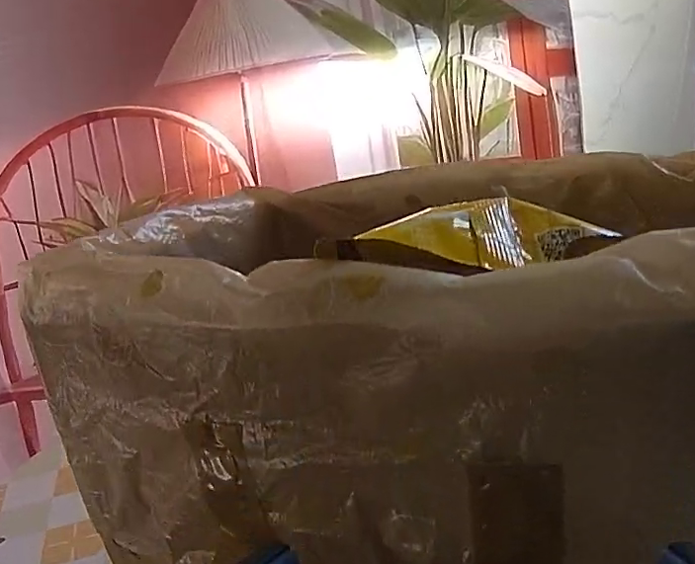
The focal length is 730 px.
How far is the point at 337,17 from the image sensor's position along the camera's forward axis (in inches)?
38.59

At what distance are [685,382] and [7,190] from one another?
97.2cm

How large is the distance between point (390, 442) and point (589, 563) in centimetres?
6.6

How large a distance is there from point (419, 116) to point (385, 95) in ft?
0.196

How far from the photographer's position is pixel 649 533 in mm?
173

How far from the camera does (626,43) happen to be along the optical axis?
139.4 centimetres

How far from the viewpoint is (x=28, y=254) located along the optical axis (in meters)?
0.969

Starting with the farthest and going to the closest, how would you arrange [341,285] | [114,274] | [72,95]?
[72,95] → [114,274] → [341,285]

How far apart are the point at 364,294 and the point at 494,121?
93.6 cm

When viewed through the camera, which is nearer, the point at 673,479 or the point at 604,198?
the point at 673,479

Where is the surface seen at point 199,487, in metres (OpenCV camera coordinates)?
(-0.057, 0.075, 0.267)

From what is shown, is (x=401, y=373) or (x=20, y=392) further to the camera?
(x=20, y=392)

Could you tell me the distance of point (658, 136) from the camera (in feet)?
4.750

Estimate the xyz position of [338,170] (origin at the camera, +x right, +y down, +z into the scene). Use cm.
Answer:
(-1.5, -15.8, 103.8)

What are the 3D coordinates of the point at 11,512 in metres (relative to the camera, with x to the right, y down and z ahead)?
(-0.304, 0.190, 0.581)

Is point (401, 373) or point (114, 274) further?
point (114, 274)

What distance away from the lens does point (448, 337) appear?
17.8cm

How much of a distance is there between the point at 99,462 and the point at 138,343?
3.50 inches

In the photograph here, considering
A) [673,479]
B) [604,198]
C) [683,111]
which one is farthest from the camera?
[683,111]

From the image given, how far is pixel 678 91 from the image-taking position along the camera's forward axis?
4.710 ft

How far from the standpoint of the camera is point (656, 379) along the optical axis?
0.523ft

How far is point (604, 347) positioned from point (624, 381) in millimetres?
10

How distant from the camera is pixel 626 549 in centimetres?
17.8
